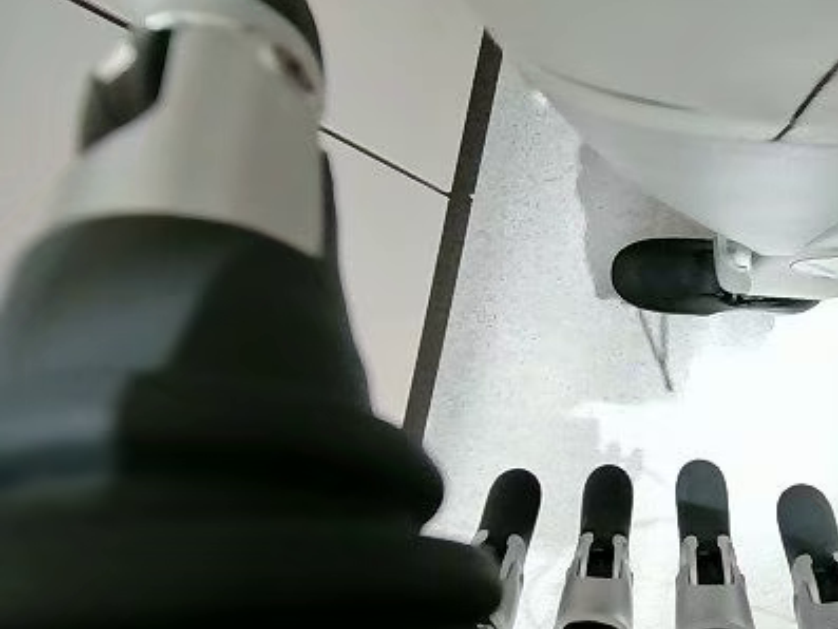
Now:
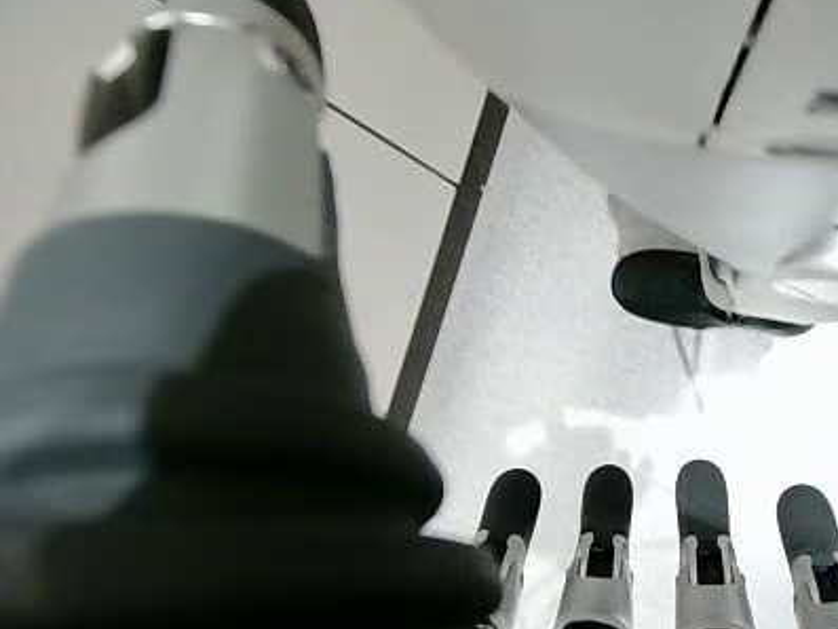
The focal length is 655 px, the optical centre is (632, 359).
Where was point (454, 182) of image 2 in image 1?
[446, 192]
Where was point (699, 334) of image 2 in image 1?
[706, 320]
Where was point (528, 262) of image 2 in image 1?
[526, 264]
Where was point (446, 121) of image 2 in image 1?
[432, 130]
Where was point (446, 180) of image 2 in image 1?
[438, 191]
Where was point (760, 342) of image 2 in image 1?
[766, 322]
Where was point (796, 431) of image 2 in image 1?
[810, 405]
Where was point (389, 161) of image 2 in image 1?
[382, 179]
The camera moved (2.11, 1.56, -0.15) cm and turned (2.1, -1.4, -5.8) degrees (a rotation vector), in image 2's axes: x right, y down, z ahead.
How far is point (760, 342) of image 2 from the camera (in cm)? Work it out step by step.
In image 1: (766, 322)
Lens distortion: small
With the camera's turn undone = (766, 322) rotated by (-2.1, 1.4, 5.8) degrees = (784, 360)
Disparity in x = 784 - 760 = 24 px
Pixels from centre = 784 - 632 = 152 px
Depth = (focal length · move right - pixels from centre · move ahead) / disparity = (655 · 2.11 - 152 · (-0.15)) / 24 = (1382.05 - (-22.8)) / 24 = 1404.85 / 24 = 58.5 cm
